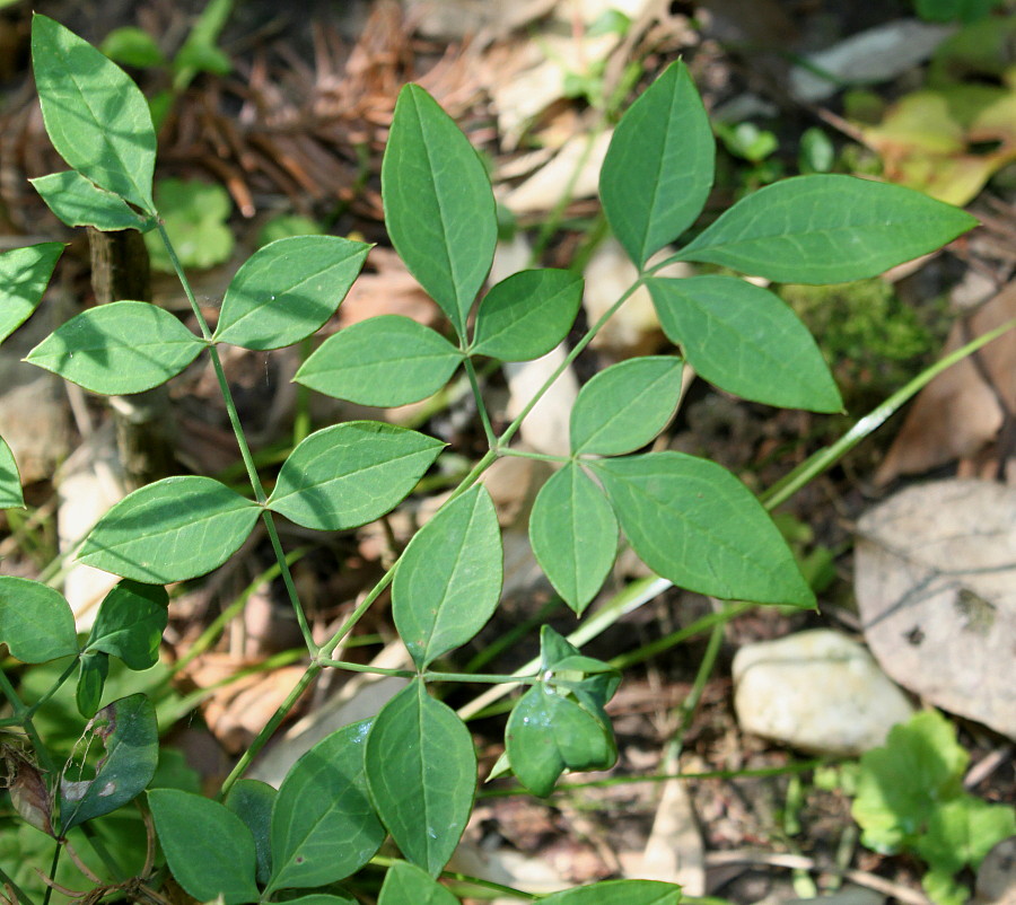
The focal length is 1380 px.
> The green leaflet near x=826, y=229 is how far from the camera?
21.0 cm
> Report the depth value at the spot at pixel x=587, y=422.
21.2 cm
> Depth reading at the spot at pixel x=1000, y=710?
31.3 cm
> How far from the camera would you say the spot at pixel x=537, y=749 is?
19.9 cm
> what is distance between the green leaflet near x=826, y=229 and the spot at pixel x=1000, y=710
15.3 cm
> the depth at the spot at pixel x=443, y=752?
20.2 cm
> What is the distance between the spot at pixel x=443, y=752 and the spot at pixel x=537, y=749, measured point to point?
1.4 cm
